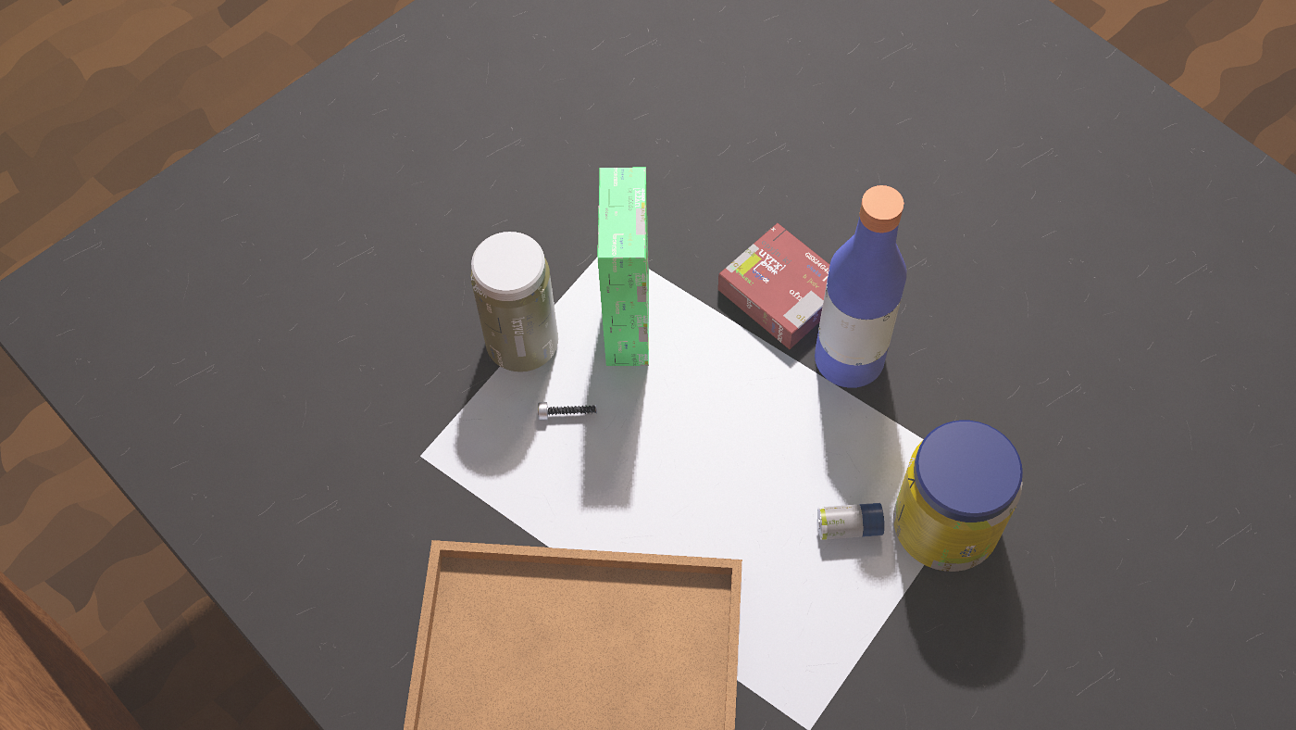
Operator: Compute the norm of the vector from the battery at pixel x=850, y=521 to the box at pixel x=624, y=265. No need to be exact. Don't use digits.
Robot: Twenty-seven centimetres.
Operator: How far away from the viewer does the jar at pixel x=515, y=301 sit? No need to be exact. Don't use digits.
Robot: One hundred eighteen centimetres.
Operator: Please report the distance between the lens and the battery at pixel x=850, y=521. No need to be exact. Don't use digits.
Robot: One hundred eighteen centimetres.
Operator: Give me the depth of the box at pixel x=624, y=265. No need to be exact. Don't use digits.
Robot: One hundred fourteen centimetres.
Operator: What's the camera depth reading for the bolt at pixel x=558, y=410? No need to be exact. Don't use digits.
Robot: One hundred twenty-five centimetres.
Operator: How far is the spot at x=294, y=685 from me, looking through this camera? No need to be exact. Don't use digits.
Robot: One hundred fifteen centimetres.
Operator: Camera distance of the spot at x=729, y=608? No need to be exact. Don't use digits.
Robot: One hundred seventeen centimetres.
